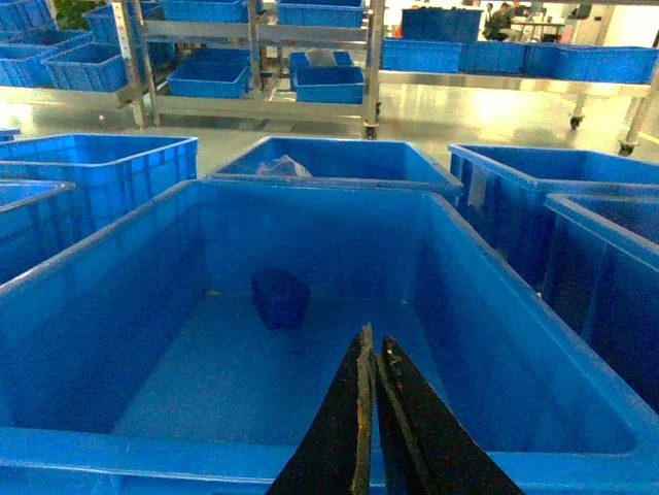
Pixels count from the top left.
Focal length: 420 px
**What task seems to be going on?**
The gripper seems to be reaching into a bin to pick up a small dark object or to place something there.

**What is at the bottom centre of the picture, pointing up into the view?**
Dark, pointed gripper fingers

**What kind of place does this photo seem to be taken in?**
It looks like a warehouse or workshop area with shelving and many storage containers.

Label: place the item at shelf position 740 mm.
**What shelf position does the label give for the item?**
The label gives a shelf position of 740 mm.

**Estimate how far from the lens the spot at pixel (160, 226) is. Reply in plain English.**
Its depth is about 42.8 cm.

